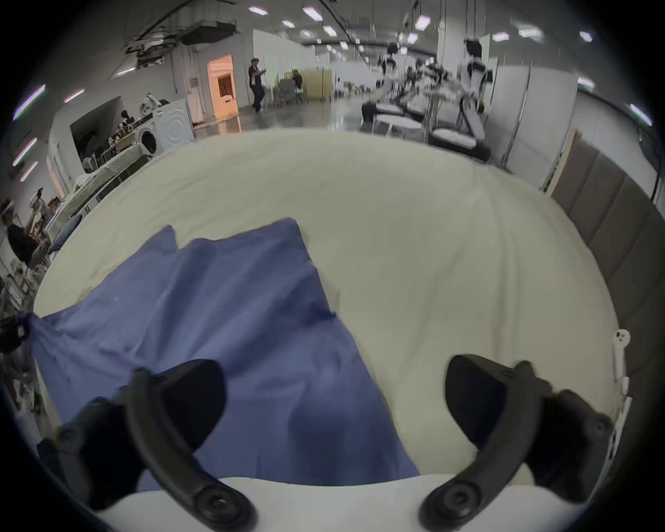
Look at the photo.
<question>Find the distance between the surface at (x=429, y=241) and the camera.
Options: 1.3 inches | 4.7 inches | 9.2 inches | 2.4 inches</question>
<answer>9.2 inches</answer>
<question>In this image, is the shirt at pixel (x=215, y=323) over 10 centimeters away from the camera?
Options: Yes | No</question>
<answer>Yes</answer>
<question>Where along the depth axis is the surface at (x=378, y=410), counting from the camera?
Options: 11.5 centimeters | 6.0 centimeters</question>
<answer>11.5 centimeters</answer>
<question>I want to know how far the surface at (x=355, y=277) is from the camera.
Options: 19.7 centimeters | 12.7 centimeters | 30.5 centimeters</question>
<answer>19.7 centimeters</answer>
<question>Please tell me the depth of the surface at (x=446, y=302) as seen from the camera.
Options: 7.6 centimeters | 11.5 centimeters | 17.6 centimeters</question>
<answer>17.6 centimeters</answer>
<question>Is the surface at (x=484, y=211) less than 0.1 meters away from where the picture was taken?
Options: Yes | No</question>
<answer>No</answer>
